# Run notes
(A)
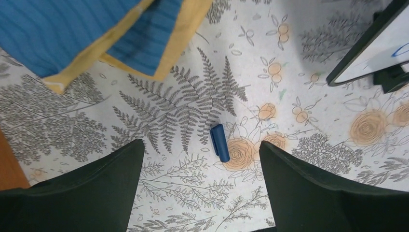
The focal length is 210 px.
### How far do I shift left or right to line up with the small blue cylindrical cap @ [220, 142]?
Right: 0.7 inches.

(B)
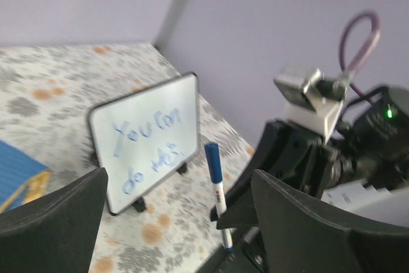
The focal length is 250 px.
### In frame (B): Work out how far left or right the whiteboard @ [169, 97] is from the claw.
Left: 1.1 inches.

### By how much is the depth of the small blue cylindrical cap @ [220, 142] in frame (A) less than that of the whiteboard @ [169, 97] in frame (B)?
11.7 inches.

